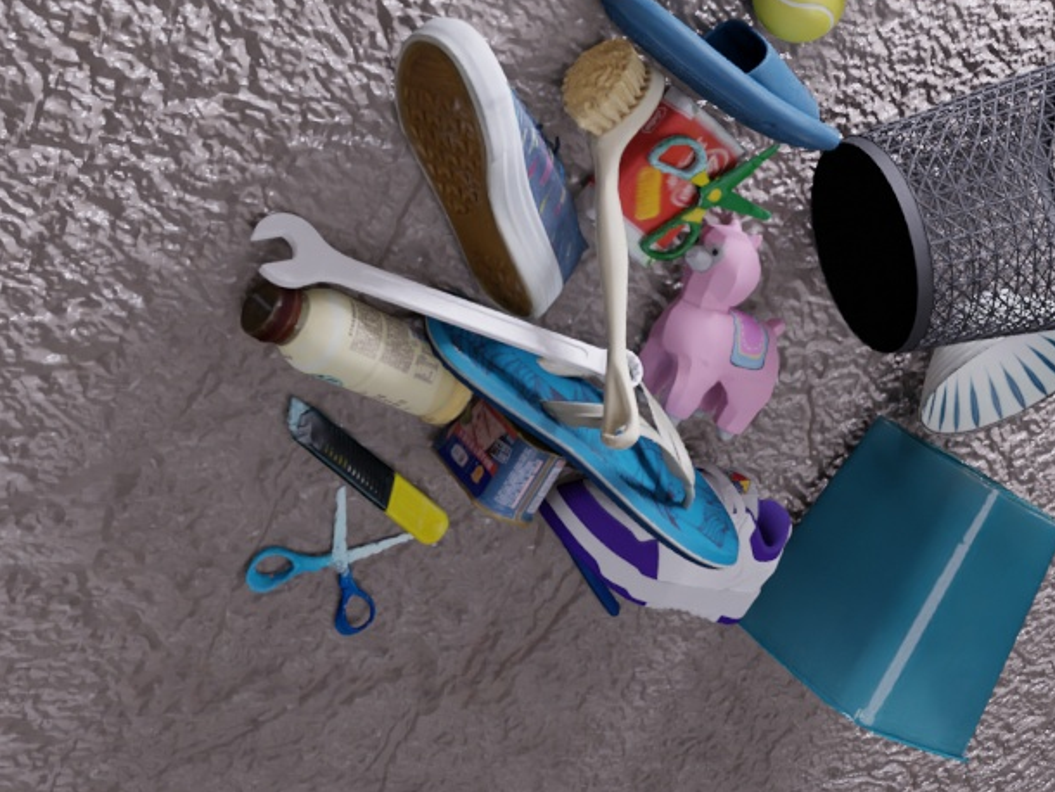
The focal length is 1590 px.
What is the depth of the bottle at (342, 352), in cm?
104.0
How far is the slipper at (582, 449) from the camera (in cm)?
110.8
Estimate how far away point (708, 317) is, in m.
1.164
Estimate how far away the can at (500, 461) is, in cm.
111.2
